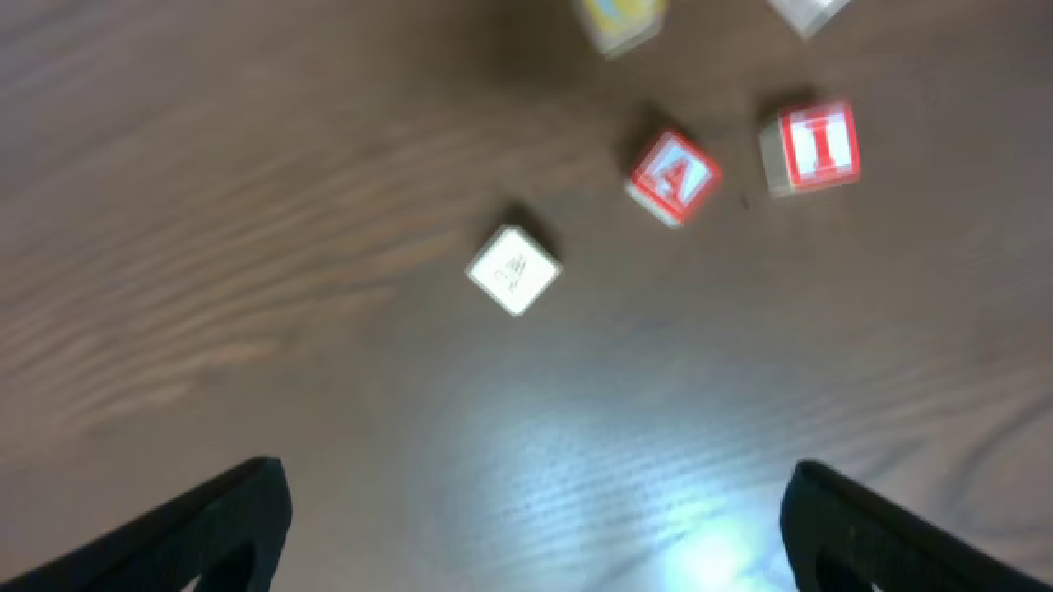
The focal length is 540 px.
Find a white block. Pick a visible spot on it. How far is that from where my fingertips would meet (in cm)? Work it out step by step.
Where the fingertips would meet: pixel (525, 485), depth ≈ 9.5 cm
White block: pixel (514, 268), depth ≈ 24.7 cm
Ahead = object depth − fingertip depth = 24.7 − 9.5 = 15.2 cm
Right of the fingertips ≈ -0.7 cm
Down from the fingertips ≈ -4.7 cm
Straight-line distance = √(ahead² + right² + down²) = √(15.2² + (-0.7)² + (-4.7)²) = 15.9 cm
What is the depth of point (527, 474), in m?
0.286
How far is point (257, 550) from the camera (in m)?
0.088
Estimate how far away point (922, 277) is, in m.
0.256
